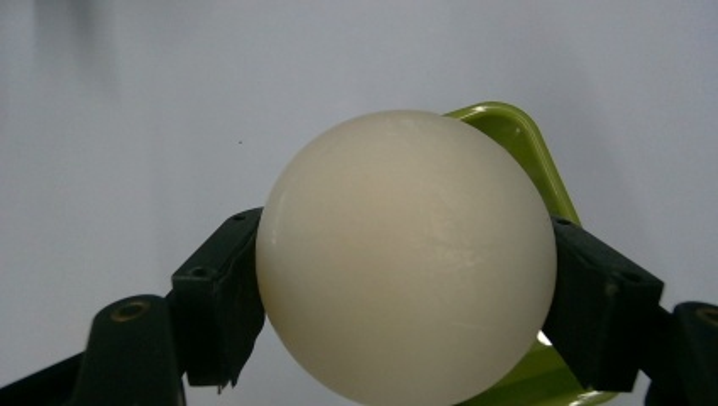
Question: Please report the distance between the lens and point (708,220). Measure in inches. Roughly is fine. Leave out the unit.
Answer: 7

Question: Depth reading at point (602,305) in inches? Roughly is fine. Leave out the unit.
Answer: 3

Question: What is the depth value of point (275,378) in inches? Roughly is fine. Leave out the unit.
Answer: 7

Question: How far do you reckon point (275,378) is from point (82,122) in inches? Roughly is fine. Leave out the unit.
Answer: 8

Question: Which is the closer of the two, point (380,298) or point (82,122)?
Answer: point (380,298)

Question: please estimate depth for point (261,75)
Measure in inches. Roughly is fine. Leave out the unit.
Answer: 9

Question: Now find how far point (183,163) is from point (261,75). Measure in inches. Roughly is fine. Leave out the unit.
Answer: 3

